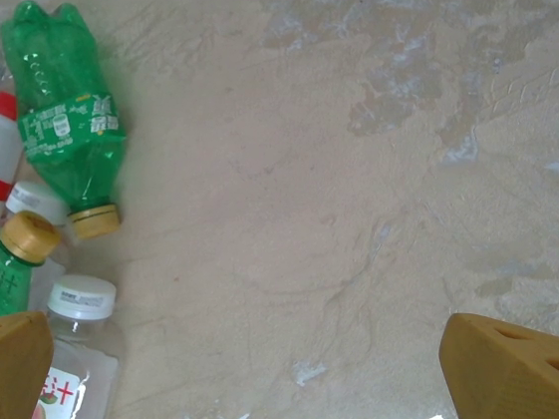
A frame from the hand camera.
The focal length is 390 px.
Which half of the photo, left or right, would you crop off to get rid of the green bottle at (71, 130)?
left
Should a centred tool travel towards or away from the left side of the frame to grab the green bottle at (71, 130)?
towards
